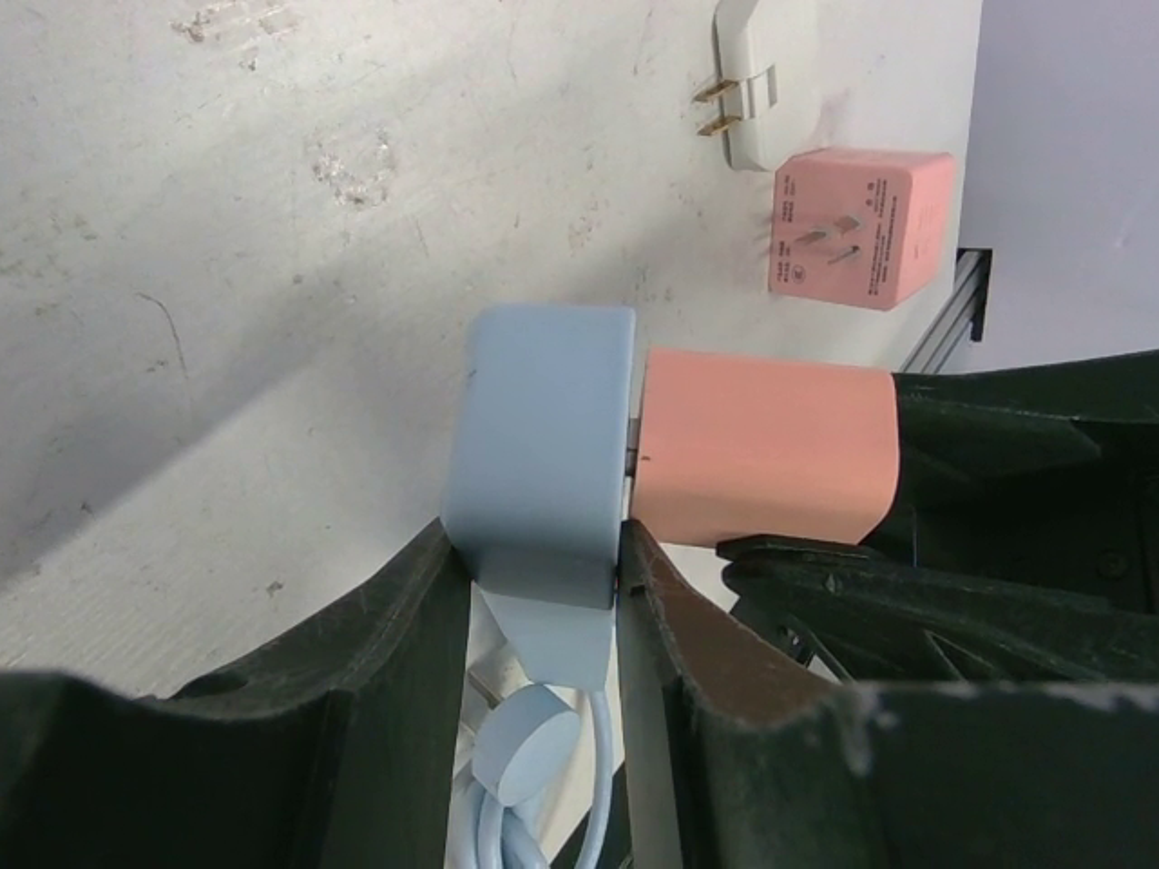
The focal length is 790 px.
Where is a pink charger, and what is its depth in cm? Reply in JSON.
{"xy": [862, 200], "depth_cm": 32.3}
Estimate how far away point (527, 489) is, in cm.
11.6
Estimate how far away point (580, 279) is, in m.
0.26
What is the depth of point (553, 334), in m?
0.13
